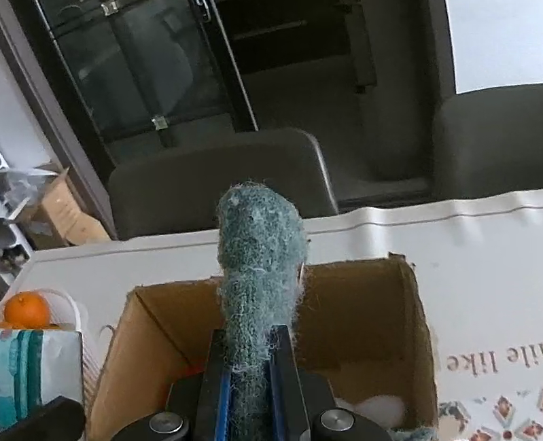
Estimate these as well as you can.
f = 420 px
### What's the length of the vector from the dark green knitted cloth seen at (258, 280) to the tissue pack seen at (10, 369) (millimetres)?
Straight line: 103 millimeters.

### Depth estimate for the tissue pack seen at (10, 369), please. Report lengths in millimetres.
Roughly 128 millimeters.

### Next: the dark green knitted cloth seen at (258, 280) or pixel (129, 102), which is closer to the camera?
the dark green knitted cloth seen at (258, 280)

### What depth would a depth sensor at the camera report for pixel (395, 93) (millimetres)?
The depth is 1531 millimeters.

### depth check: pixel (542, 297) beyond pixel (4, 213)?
No

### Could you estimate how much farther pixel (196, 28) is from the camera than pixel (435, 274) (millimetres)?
Something like 864 millimeters.

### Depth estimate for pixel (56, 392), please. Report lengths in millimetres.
131 millimeters, roughly.

